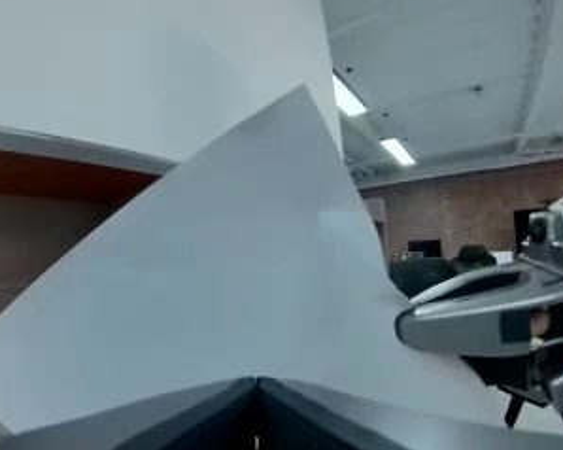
Operator: Depth of point (494,207) from the viewer?
A) 13.6 feet B) 20.3 feet C) 9.1 feet
Robot: A
Operator: How far off is point (327,76) from whoever took this picture?
A) 0.8 feet B) 5.0 feet C) 2.7 feet D) 1.5 feet
Robot: C
Operator: What's the distance from my viewpoint to point (63,154)?
A) 0.9 feet B) 1.7 feet C) 0.5 feet
Robot: C
Operator: Estimate the distance that separates point (494,207) and point (482,63).
A) 4.8 feet B) 8.8 feet C) 2.6 feet
Robot: B
Operator: What depth would a depth sensor at the camera report for point (433,93)?
A) 6.2 feet B) 14.9 feet C) 9.6 feet D) 23.2 feet
Robot: C
